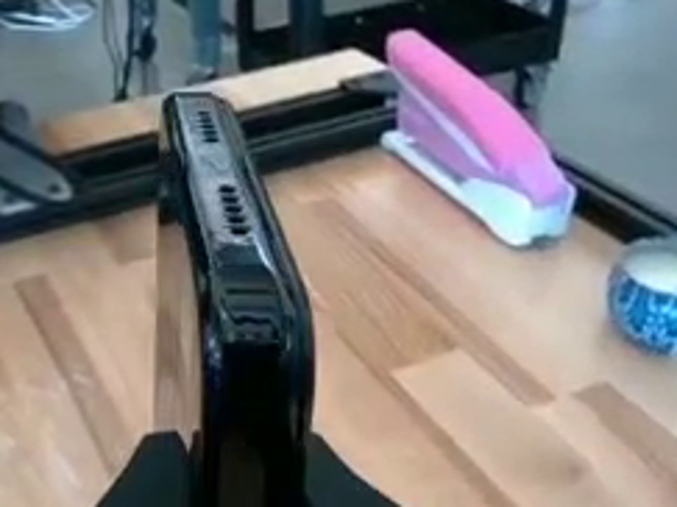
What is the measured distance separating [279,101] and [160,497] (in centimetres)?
67.7

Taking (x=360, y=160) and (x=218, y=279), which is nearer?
(x=218, y=279)

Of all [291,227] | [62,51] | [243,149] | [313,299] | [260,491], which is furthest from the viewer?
[62,51]

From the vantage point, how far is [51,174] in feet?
1.984

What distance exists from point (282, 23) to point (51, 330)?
2.351 m

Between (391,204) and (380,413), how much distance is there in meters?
0.217

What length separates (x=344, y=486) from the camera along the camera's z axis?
0.293ft

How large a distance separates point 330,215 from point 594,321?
0.607 feet

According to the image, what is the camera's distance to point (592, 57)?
10.595ft

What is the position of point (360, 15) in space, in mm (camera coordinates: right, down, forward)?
(51, -748, 3022)

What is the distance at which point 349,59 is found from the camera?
87.3 centimetres

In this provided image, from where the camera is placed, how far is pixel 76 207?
1.995ft

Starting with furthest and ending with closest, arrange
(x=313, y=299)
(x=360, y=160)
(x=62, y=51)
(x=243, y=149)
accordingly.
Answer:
1. (x=62, y=51)
2. (x=360, y=160)
3. (x=313, y=299)
4. (x=243, y=149)

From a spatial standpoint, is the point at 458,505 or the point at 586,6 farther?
the point at 586,6

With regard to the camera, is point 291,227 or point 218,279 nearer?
point 218,279

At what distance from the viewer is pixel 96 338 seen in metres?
0.498

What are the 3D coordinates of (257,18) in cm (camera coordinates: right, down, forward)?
(-25.6, -70.9, 282.5)

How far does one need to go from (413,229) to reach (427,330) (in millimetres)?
112

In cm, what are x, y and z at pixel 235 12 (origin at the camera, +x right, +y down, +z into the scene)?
(-31.8, -71.7, 277.9)

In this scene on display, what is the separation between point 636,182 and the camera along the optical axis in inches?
97.35

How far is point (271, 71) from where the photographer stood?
2.812ft

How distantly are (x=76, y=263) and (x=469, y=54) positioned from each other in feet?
7.723

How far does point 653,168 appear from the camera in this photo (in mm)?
2548
